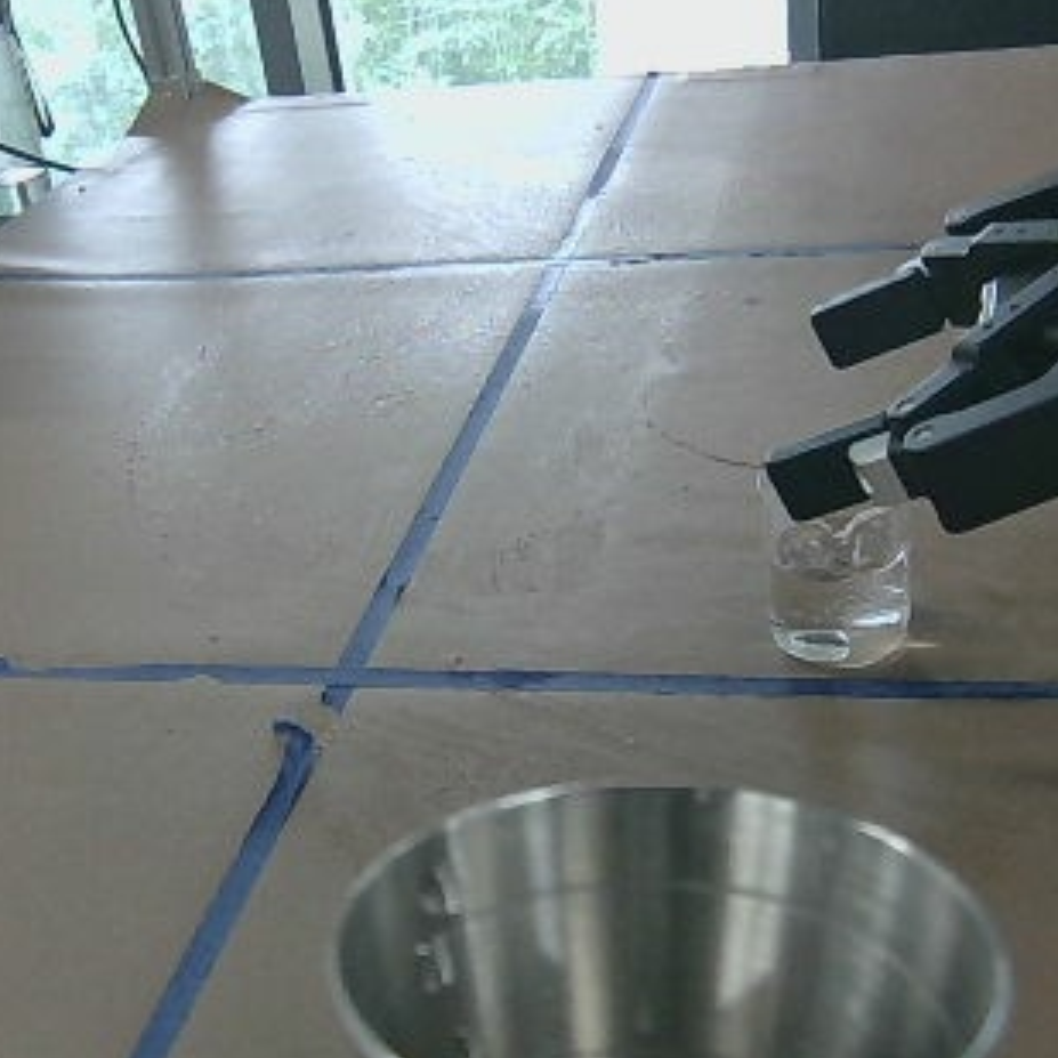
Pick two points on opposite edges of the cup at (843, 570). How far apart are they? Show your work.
Actual size ≈ 4.3 cm
Opposite edges: (772, 570), (909, 570)
Size in pixels = 909 - 772 = 137 px
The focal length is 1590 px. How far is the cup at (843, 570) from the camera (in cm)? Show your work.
Distance from the camera = focal length × actual size / size in pixels = 1590 × 4.3 / 137 = 49.9 cm
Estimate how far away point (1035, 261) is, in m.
0.444
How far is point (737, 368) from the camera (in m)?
0.731
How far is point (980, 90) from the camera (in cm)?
106.3
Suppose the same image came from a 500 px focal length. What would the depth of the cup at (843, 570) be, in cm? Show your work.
Distance from the camera = focal length × actual size / size in pixels = 500 × 4.3 / 137 = 15.7 cm
